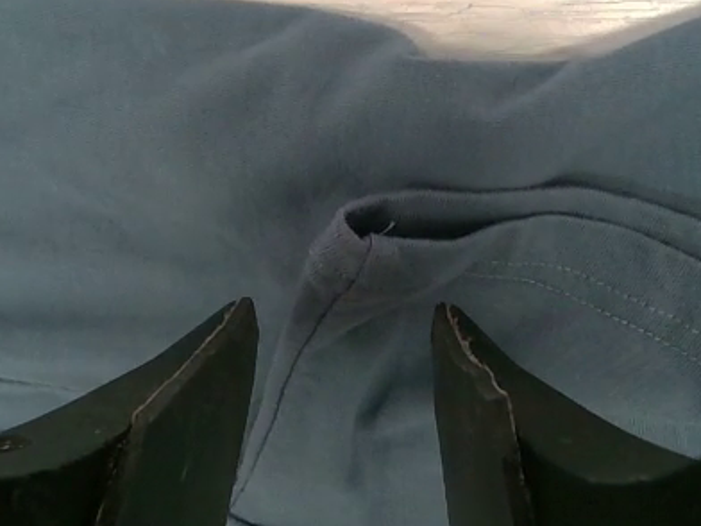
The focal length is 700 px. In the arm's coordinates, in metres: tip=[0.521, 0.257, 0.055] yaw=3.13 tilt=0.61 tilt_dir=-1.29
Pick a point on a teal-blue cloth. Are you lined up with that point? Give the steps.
Teal-blue cloth: pixel (687, 219)
Going straight down, the gripper lands at: (363, 287)
Offset right in the picture ≈ 0.072 m
Offset up in the picture ≈ 0.020 m
Picture right, in the arm's axes = (cos(yaw), sin(yaw)) = (cos(3.13), sin(3.13)) = (-1.000, 0.012)
Picture up, in the arm's axes = (-sin(yaw), cos(yaw)) = (-0.012, -1.000)
Move = offset right × picture right + offset up × picture up = 0.072 × (-1.000, 0.012) + 0.020 × (-0.012, -1.000) = (-0.072, -0.019) m
Target = tip + move = (0.521, 0.257) + (-0.072, -0.019) = (0.449, 0.238) m
Distance to move = √((-0.072)² + (-0.019)²) = 0.074 m
Lined up (within 0.02 m)? 0.074 ≥ 0.02, so no
